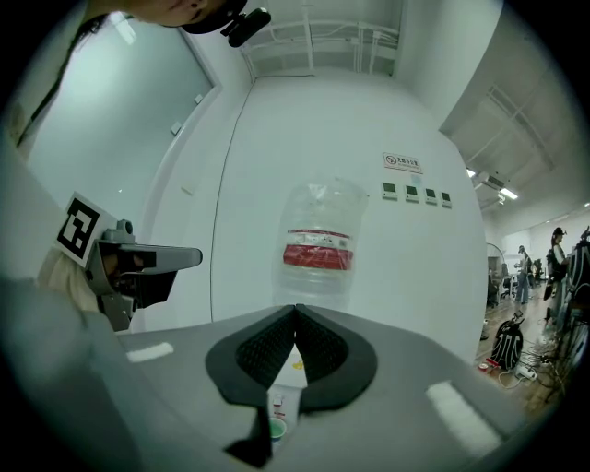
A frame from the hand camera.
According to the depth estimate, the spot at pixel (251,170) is 770mm from the camera.
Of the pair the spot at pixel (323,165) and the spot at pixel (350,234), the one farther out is the spot at pixel (323,165).
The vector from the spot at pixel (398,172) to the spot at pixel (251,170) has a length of 872mm.
